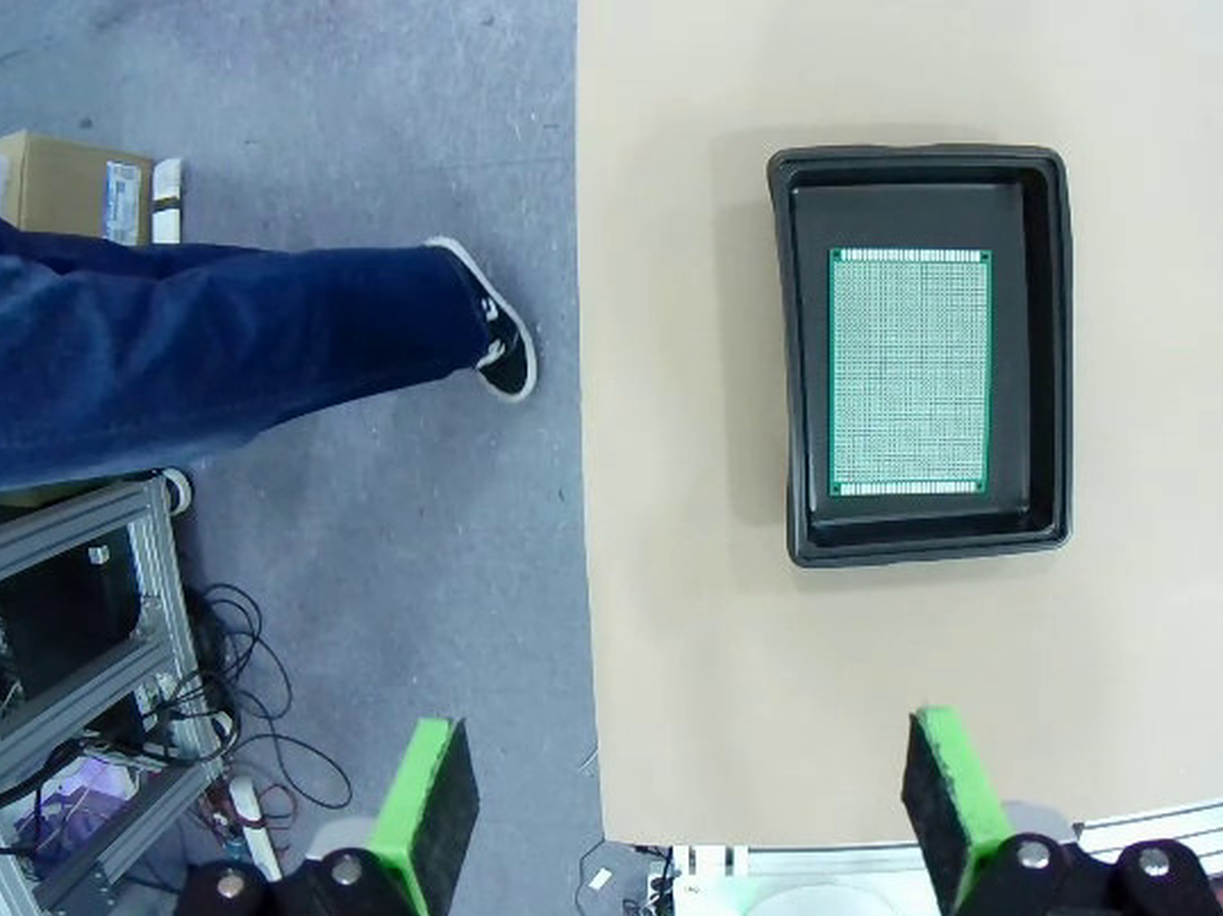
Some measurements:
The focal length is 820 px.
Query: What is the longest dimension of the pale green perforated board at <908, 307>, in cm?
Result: 11.9 cm
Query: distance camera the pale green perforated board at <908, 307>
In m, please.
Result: 0.377 m
